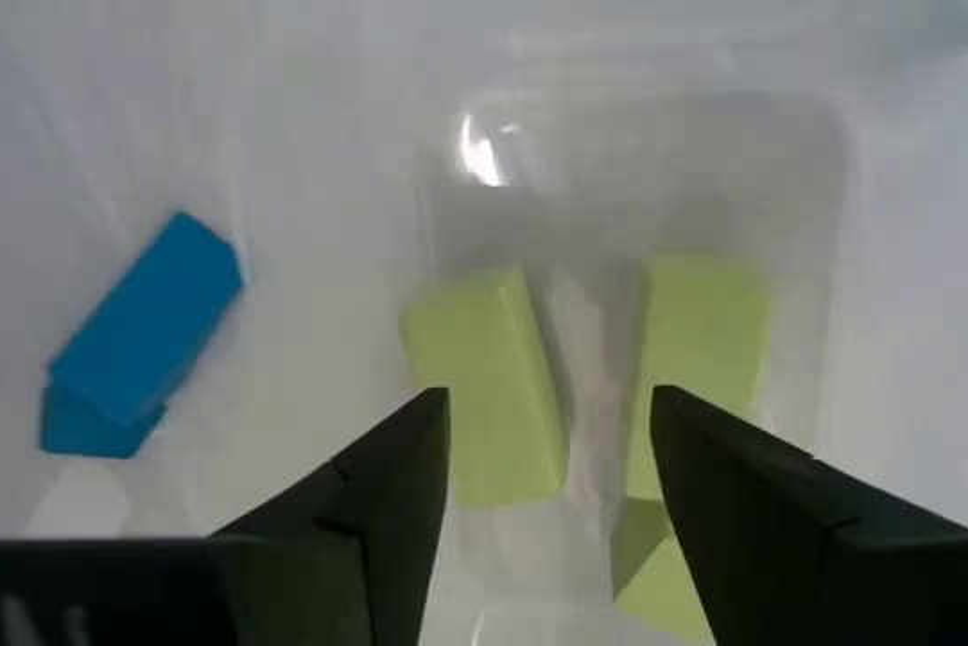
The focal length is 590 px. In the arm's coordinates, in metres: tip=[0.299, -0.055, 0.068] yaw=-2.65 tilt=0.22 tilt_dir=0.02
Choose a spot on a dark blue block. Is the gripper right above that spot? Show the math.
Dark blue block: at (124, 361)
Where the gripper would land: (593, 317)
Offset right in the picture ≈ -0.144 m
Offset up in the picture ≈ -0.014 m
Picture right, in the arm's axes = (cos(yaw), sin(yaw)) = (cos(-2.65), sin(-2.65)) = (-0.882, -0.472)
Picture up, in the arm's axes = (-sin(yaw), cos(yaw)) = (0.472, -0.882)
Move = offset right * picture right + offset up * picture up = -0.144 * (-0.882, -0.472) + (-0.014) * (0.472, -0.882) = (0.120, 0.080) m
Goal = tip + move = (0.299, -0.055) + (0.120, 0.080) = (0.419, 0.025) m
Distance to move = sqrt(0.120^2 + 0.080^2) = 0.144 m
Lined up (within 0.02 m)? 0.144 >= 0.02, so no
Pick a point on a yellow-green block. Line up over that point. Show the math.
Yellow-green block: at (470, 332)
Where the gripper would land: (593, 317)
Offset right in the picture ≈ -0.029 m
Offset up in the picture ≈ 0.004 m
Picture right, in the arm's axes = (cos(yaw), sin(yaw)) = (cos(-2.65), sin(-2.65)) = (-0.882, -0.472)
Picture up, in the arm's axes = (-sin(yaw), cos(yaw)) = (0.472, -0.882)
Move = offset right * picture right + offset up * picture up = -0.029 * (-0.882, -0.472) + 0.004 * (0.472, -0.882) = (0.027, 0.010) m
Goal = tip + move = (0.299, -0.055) + (0.027, 0.010) = (0.326, -0.045) m
Distance to move = sqrt(0.027^2 + 0.010^2) = 0.029 m
Lined up to begin with (within 0.02 m)? 0.029 >= 0.02, so no
